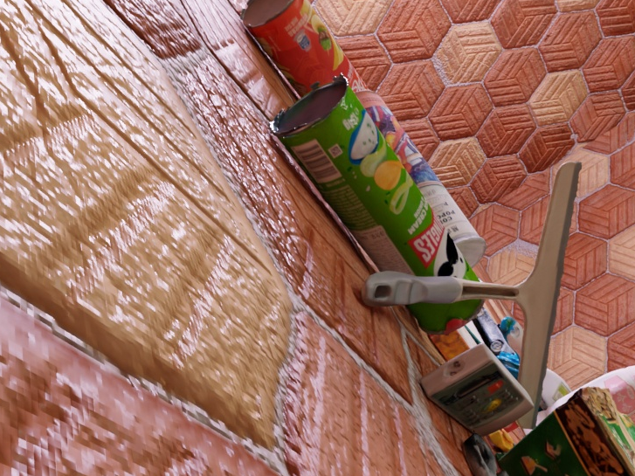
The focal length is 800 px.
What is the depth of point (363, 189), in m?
0.625
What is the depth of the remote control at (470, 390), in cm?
62.5
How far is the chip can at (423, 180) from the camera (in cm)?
81.8
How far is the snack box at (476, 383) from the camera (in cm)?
81.4
